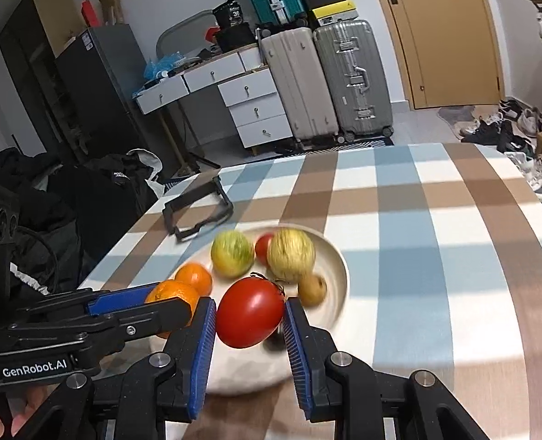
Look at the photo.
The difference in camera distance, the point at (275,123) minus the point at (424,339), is 1.63 metres.
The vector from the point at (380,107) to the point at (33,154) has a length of 3.46 metres.
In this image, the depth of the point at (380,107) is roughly 1.53 metres.
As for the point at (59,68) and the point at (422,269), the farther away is the point at (59,68).
